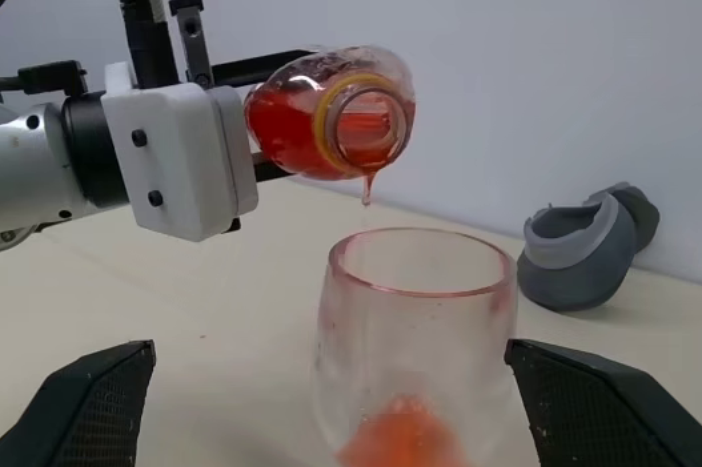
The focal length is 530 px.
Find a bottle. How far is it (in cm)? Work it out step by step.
Location: (333, 115)
Opposite edges: (326, 53), (335, 180)
Span in the image = sqrt((335 - 326)^2 + (180 - 53)^2) = 127 px
Actual span ≈ 4.7 cm
Depth = focal length * actual span / span in the image = 530 * 4.7 / 127 = 19.6 cm
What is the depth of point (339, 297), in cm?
17.1
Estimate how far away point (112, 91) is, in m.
0.178
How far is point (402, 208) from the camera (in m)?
0.699
